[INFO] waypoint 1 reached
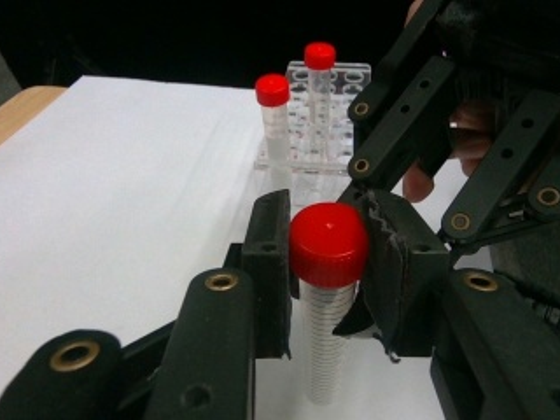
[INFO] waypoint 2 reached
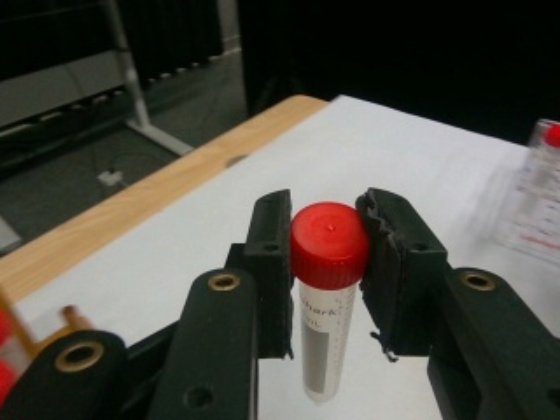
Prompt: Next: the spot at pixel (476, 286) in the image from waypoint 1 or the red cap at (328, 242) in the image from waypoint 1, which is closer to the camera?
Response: spot at pixel (476, 286) in the image from waypoint 1

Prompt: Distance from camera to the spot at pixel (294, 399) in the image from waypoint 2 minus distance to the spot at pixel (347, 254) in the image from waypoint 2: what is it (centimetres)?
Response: 18.9

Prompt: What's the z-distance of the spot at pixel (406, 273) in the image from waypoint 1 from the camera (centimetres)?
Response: 7.2

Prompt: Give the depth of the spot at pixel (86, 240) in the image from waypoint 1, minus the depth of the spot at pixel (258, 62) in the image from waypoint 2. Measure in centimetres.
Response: -119.5

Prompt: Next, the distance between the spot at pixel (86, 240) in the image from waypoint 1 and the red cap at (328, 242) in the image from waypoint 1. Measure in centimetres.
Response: 29.3

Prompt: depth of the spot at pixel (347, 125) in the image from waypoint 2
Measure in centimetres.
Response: 59.2

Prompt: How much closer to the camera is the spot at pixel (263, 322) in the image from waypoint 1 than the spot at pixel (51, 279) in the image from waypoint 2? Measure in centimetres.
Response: 31.6

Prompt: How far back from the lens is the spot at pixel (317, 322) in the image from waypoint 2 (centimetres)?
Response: 10.2

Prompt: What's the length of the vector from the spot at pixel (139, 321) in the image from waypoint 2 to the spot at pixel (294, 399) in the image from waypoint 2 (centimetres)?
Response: 14.9

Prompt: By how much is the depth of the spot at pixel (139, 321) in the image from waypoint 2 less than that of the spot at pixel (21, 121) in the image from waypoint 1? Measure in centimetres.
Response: 16.3

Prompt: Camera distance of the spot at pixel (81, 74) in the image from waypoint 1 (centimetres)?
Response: 135.4

